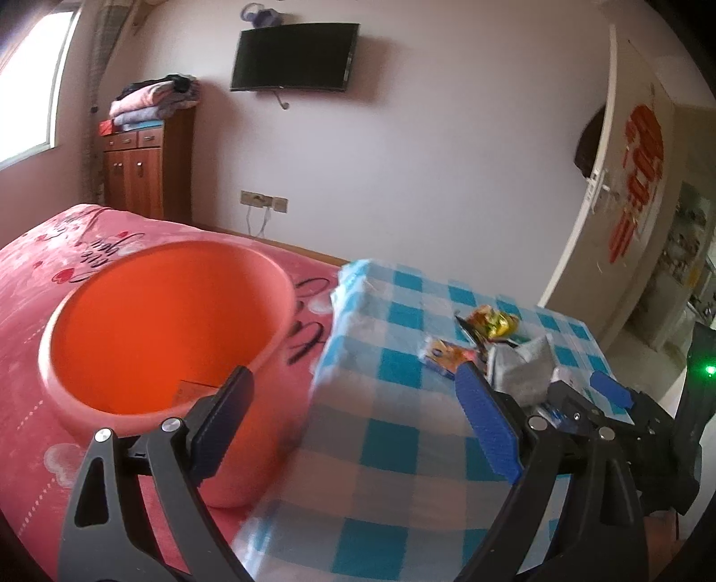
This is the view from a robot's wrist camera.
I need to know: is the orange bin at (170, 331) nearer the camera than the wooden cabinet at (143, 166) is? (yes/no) yes
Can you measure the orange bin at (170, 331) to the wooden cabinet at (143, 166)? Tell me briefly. Best guess: 184 centimetres.
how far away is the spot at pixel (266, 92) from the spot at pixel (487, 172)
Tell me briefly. Straight line: 133 centimetres.
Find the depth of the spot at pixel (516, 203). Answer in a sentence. The depth is 126 centimetres.
